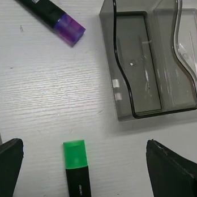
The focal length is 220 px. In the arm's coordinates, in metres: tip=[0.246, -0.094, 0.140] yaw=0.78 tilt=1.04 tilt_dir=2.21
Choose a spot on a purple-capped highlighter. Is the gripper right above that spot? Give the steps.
Purple-capped highlighter: pixel (47, 11)
Spot straight below the gripper: (64, 147)
Error right in the picture ≈ -0.025 m
Error up in the picture ≈ 0.168 m
Picture right, in the arm's axes = (cos(yaw), sin(yaw)) = (cos(0.78), sin(0.78)) = (0.711, 0.703)
Picture up, in the arm's axes = (-sin(yaw), cos(yaw)) = (-0.703, 0.711)
Move = error right × picture right + error up × picture up = -0.025 × (0.711, 0.703) + 0.168 × (-0.703, 0.711) = (-0.136, 0.102) m
Goal = tip + move = (0.246, -0.094) + (-0.136, 0.102) = (0.110, 0.008) m
Length of the move = √((-0.136)² + 0.102²) = 0.170 m
Lined up (within 0.02 m)? 0.170 ≥ 0.02, so no
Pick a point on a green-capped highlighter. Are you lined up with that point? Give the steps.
Green-capped highlighter: pixel (77, 181)
Spot straight below the gripper: (64, 147)
Error right in the picture ≈ 0.016 m
Error up in the picture ≈ -0.039 m
Picture right, in the arm's axes = (cos(yaw), sin(yaw)) = (cos(0.78), sin(0.78)) = (0.711, 0.703)
Picture up, in the arm's axes = (-sin(yaw), cos(yaw)) = (-0.703, 0.711)
Move = error right × picture right + error up × picture up = 0.016 × (0.711, 0.703) + (-0.039) × (-0.703, 0.711) = (0.039, -0.016) m
Goal = tip + move = (0.246, -0.094) + (0.039, -0.016) = (0.285, -0.110) m
Length of the move = √(0.039² + (-0.016)²) = 0.042 m
Lined up (within 0.02 m)? 0.042 ≥ 0.02, so no
